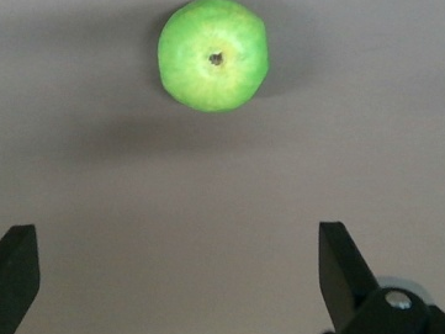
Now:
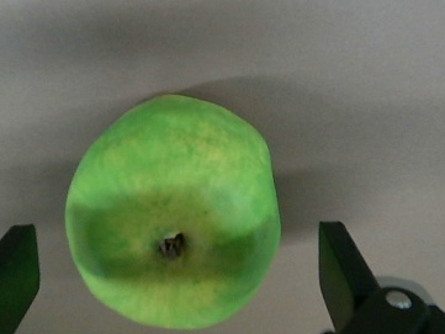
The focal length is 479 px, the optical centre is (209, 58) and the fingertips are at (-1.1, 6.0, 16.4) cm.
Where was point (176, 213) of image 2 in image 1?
[220, 41]
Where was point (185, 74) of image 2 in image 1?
out of view
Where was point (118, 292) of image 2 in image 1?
[187, 80]
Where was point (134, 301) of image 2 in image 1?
[195, 85]
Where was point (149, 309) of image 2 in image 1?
[202, 90]
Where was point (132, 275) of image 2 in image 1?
[195, 71]
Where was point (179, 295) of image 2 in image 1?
[217, 82]
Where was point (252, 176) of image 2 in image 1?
[257, 30]
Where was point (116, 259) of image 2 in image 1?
[188, 62]
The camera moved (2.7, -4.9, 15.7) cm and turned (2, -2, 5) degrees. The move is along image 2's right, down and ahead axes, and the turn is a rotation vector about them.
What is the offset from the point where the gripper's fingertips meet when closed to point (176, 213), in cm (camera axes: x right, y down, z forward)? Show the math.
In image 1: (220, 41)
Lens distortion: small
With the camera's turn undone = (220, 41) rotated by (-2, 2, -5) degrees = (236, 56)
Parallax in y = 56 - 213 = -157 px
Pixels from centre = 56 - 58 = -2 px
Depth = (focal length * move down - pixels from centre * move ahead) / parallax = (479 * (-4.9) - (-2) * 15.7) / (-157) = (-2347.1 - (-31.4)) / (-157) = -2315.7 / (-157) = 14.7 cm
Right of the camera = (x - centre x) * depth / focal length = (176 - 209) * 14.7 / 479 = -1.0 cm
Down from the camera = (y - centre y) * depth / focal length = (213 - 58) * 14.7 / 479 = 4.8 cm
From the fingertips = (right, down, depth) - fingertips = (-1.0, 4.8, 14.7) - (-1.1, 6.0, 16.4) = (0.1, -1.2, -1.7) cm
Would closing now pinch that exact spot? maybe
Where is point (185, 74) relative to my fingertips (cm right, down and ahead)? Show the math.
In image 1: out of view, so can't triangulate
Estimated depth ≈ 20.4 cm
Right of the camera = (x - centre x) * depth / focal length = (185 - 209) * 20.4 / 479 = -1.0 cm
Down from the camera = (y - centre y) * depth / focal length = (74 - 58) * 20.4 / 479 = 0.7 cm
From the fingertips = (right, down, depth) - fingertips = (-1.0, 0.7, 20.4) - (-1.1, 6.0, 16.4) = (0.1, -5.3, 4.0) cm
Would closing now pinch that exact spot? no
